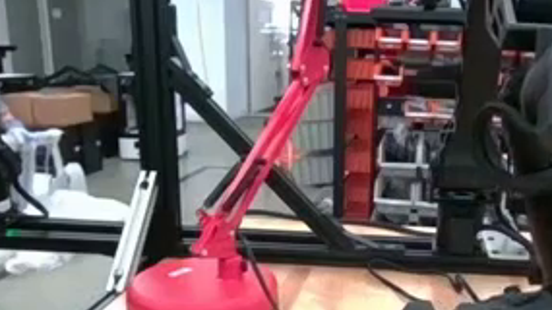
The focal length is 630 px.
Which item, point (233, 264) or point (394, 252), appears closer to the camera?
point (233, 264)

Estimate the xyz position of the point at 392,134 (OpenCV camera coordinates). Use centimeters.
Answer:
(46.5, -8.0, 248.4)

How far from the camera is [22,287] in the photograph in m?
3.05

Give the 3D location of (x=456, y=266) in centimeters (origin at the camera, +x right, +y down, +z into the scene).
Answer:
(21.1, 13.0, 70.9)

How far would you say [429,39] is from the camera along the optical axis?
2388mm

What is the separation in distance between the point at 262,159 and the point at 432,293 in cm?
22.7

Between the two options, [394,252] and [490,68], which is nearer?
[490,68]

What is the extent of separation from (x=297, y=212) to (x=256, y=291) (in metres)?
0.15

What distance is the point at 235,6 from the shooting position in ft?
16.52

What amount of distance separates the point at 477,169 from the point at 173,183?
0.35 metres

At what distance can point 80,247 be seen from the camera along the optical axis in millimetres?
830

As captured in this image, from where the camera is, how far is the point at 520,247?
0.72 metres

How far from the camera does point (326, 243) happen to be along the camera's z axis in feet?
2.46

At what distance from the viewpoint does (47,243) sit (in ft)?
2.75

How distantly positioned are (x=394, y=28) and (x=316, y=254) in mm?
1850

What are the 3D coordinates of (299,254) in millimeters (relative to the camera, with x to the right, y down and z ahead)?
(29, 121, 758)

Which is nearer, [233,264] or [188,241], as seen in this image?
[233,264]

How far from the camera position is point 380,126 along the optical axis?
98.93 inches

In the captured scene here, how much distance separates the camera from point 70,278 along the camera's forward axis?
3154 millimetres

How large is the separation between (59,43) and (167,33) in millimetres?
4803

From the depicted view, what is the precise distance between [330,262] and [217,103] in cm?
22.5
